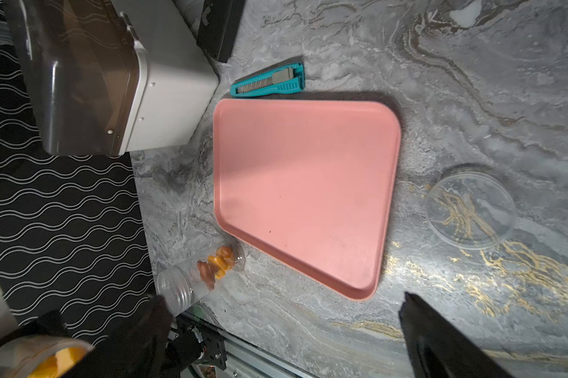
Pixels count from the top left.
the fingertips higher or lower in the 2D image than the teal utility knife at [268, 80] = lower
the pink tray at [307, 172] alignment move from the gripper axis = right 2.5 centimeters / down 5.3 centimeters
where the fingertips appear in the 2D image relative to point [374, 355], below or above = above
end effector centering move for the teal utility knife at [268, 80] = left 2.9 centimeters / up 4.9 centimeters
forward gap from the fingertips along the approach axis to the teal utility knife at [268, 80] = 28.7 centimeters
